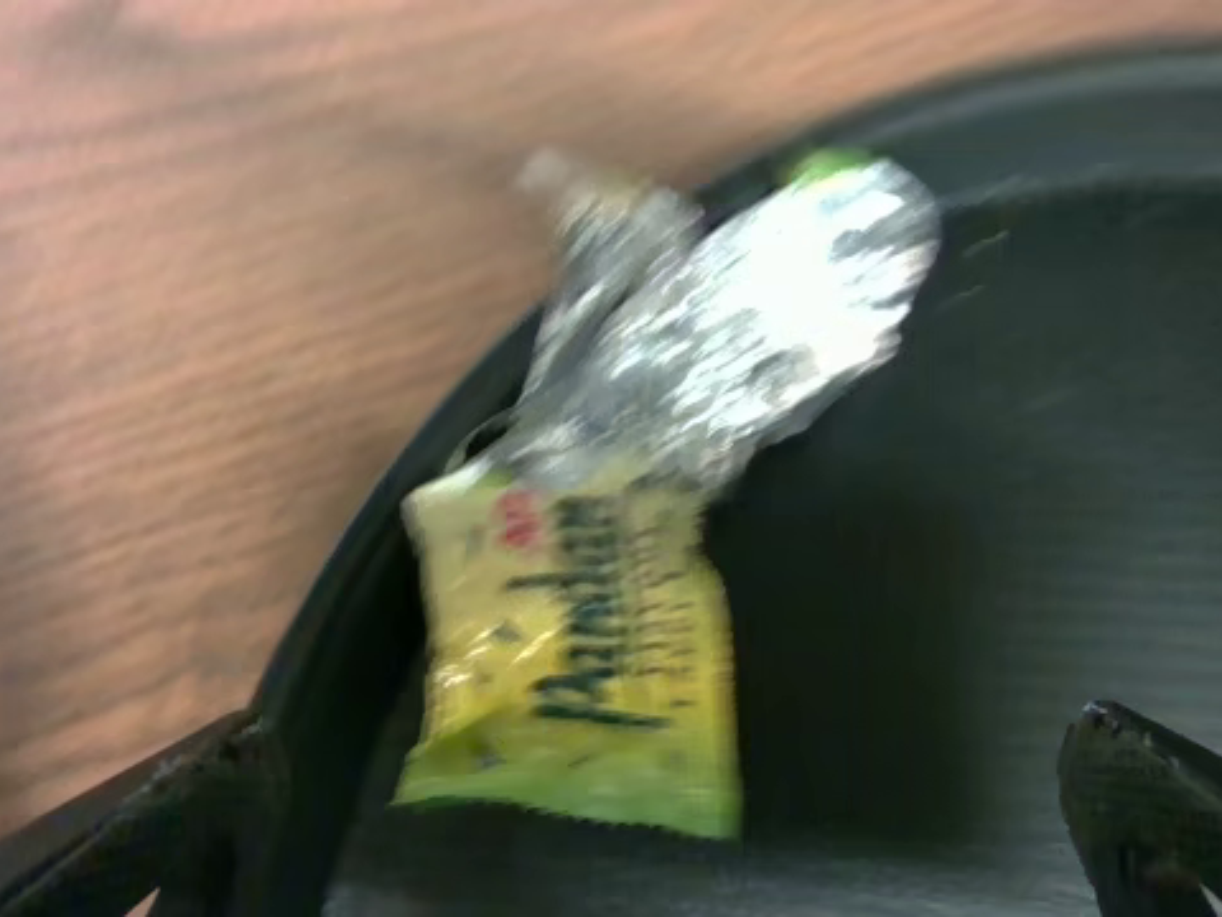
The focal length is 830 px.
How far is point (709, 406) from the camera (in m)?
0.14
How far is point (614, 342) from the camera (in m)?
0.14
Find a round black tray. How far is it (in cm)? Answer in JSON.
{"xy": [1131, 505], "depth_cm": 15.1}
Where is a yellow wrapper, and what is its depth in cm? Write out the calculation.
Location: (576, 597)
Edge pixels: (567, 814), (578, 490)
Size in pixels = sqrt((578 - 567)**2 + (814 - 490)**2) = 324 px
True size ~ 5.0 cm
Distance = focal length * true size / size in pixels = 830 * 5.0 / 324 = 12.8 cm
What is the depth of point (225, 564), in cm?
16.6
